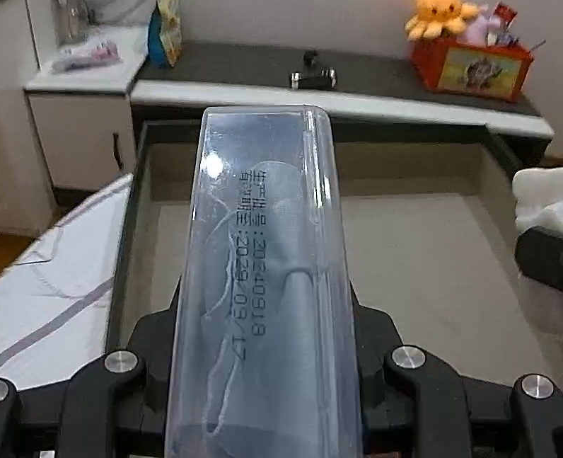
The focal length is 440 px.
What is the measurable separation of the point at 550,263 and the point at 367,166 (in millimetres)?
220

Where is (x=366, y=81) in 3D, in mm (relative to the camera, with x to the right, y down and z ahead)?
(238, -397, 1132)

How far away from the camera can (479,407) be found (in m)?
0.073

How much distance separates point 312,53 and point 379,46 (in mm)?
255

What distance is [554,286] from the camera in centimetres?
12.8

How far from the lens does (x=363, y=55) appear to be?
4.114 ft

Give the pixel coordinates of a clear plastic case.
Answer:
[262,301]

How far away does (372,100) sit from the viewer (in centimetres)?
105.8

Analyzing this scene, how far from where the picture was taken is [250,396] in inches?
3.04

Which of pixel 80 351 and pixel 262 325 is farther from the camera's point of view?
pixel 80 351

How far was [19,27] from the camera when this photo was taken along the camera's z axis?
0.862 meters

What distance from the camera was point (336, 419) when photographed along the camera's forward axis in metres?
0.075

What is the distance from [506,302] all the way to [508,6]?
1.286m

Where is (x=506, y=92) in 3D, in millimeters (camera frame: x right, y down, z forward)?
(678, -383, 1133)

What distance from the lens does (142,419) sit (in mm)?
72

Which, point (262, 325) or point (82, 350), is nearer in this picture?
point (262, 325)

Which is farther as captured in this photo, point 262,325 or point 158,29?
point 158,29

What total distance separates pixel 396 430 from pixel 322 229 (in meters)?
0.049
